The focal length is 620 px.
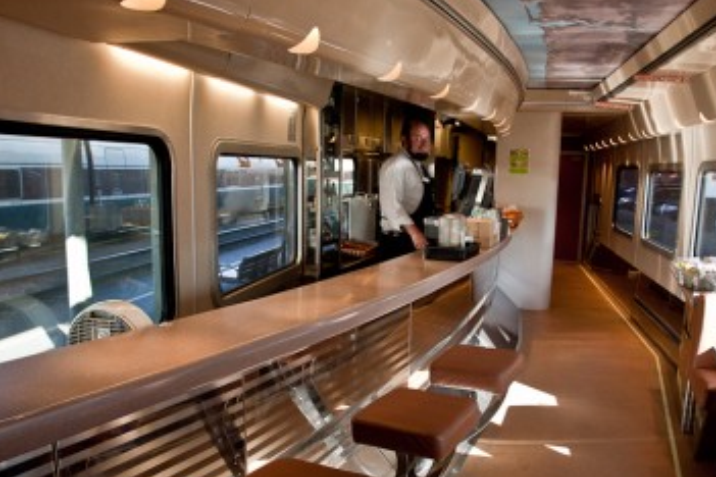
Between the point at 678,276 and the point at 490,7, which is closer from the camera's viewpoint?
the point at 490,7

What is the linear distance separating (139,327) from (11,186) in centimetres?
98

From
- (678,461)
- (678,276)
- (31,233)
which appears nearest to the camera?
(31,233)

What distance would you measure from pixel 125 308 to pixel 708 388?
362 cm

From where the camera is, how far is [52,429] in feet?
4.61

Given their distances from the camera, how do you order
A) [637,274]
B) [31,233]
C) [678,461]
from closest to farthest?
[31,233], [678,461], [637,274]

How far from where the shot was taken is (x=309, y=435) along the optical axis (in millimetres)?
2761

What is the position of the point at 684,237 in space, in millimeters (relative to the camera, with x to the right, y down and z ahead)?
(3848, 0, 7210)

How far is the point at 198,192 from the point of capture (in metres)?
3.67

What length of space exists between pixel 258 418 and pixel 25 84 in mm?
1573

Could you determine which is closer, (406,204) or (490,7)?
(490,7)

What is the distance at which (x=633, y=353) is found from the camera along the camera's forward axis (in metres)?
6.62

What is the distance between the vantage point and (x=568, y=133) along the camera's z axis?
14.6 metres

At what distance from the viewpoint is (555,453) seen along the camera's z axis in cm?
412

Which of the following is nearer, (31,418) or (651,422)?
(31,418)

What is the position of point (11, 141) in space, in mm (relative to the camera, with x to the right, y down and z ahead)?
(-1416, -387, 2656)

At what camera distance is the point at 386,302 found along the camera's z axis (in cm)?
279

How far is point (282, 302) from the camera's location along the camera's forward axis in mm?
2633

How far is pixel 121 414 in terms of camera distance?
158 centimetres

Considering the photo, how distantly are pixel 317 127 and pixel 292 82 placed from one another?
3.85 ft

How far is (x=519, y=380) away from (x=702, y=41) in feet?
10.2

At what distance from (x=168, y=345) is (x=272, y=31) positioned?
49.1 inches

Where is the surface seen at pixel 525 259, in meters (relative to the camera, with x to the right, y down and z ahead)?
(2.35, 0.32, 8.64)
